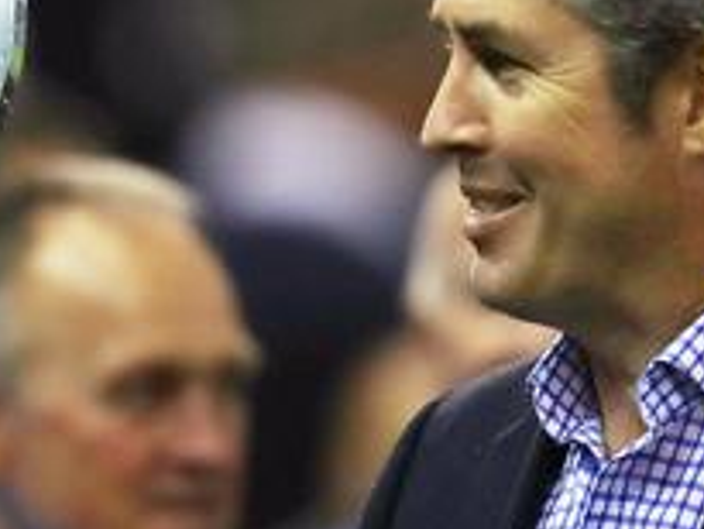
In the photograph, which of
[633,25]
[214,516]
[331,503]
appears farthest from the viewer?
[331,503]

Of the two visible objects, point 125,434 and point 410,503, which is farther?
point 125,434

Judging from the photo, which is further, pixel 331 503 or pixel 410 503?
pixel 331 503

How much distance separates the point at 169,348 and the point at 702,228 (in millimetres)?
4893

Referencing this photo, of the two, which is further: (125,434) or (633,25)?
(125,434)

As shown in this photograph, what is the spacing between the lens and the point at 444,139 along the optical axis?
29.3 ft

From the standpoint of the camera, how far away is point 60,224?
14069 mm

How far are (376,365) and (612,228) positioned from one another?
9439mm

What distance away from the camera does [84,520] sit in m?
13.5

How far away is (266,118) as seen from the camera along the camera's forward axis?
28.5 m

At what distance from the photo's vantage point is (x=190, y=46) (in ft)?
99.6

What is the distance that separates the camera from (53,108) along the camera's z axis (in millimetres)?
18703

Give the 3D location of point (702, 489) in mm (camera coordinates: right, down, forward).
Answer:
(290, 186, 8899)

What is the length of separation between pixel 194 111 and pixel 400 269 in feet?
14.0

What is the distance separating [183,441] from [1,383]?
0.38 metres

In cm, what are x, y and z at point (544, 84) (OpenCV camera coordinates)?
(16, -15, 888)

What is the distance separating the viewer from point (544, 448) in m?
9.20

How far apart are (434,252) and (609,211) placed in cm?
785

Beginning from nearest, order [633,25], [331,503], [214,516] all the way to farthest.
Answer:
[633,25], [214,516], [331,503]

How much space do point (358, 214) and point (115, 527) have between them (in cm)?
1308

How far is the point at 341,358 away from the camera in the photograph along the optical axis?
1922 centimetres

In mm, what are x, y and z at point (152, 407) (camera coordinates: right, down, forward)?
(-255, 183, 13779)

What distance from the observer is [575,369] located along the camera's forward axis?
30.0 ft
